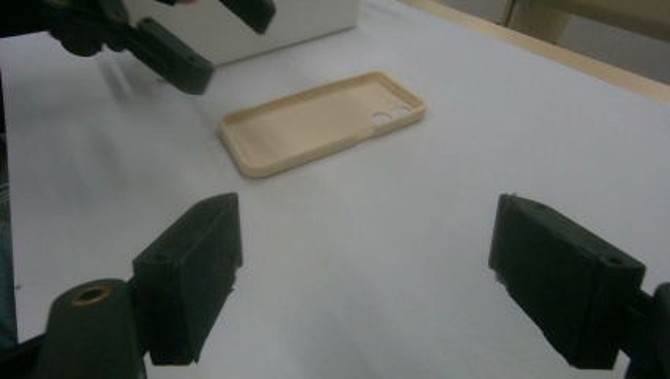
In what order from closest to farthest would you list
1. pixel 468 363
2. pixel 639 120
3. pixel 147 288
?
1. pixel 147 288
2. pixel 468 363
3. pixel 639 120

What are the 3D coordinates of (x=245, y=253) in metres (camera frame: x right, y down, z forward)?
(-0.053, 0.038, 0.205)

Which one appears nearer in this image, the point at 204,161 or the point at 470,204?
the point at 470,204

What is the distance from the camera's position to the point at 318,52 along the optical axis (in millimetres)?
389

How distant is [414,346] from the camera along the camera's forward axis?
166 mm

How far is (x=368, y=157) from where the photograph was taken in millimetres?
265

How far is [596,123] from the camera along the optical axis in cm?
29.2

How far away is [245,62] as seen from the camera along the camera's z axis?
1.223 feet

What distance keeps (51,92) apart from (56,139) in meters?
0.087

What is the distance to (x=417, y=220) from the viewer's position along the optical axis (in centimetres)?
22.2

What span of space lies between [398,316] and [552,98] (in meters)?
0.270

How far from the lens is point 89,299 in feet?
0.204

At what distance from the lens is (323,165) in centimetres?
26.0

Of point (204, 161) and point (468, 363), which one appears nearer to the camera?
point (468, 363)

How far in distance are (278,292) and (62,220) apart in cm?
15.6

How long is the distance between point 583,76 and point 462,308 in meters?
0.312

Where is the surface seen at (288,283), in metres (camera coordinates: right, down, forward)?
(-0.026, 0.053, 0.191)

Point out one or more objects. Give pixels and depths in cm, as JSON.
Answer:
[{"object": "case", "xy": [316, 122], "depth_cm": 29.6}]
